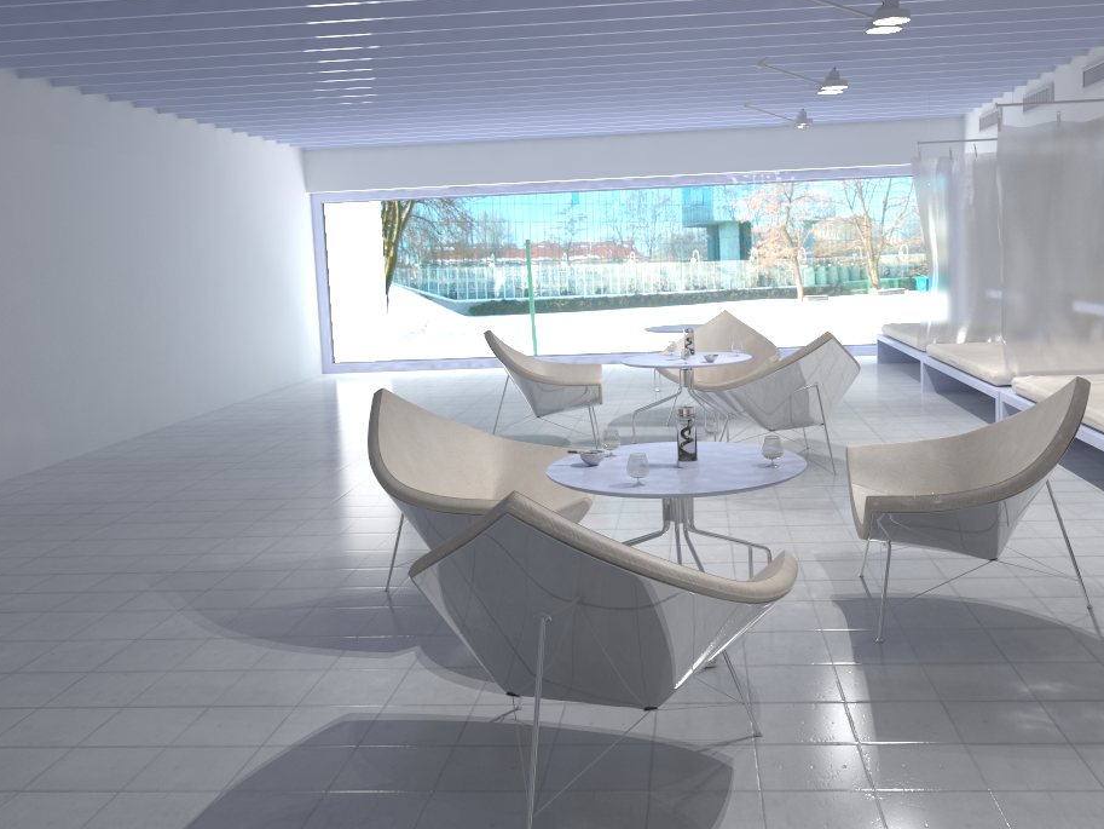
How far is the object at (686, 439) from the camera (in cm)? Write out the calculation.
Opposite edges: (685, 405), (688, 462)
Real size ≈ 18.0 cm
Size in the image = sqrt((688 - 685)^2 + (462 - 405)^2) = 57 px
Focal length ≈ 1070 px
Distance = focal length * real size / size in the image = 1070 * 18.0 / 57 = 337.9 cm
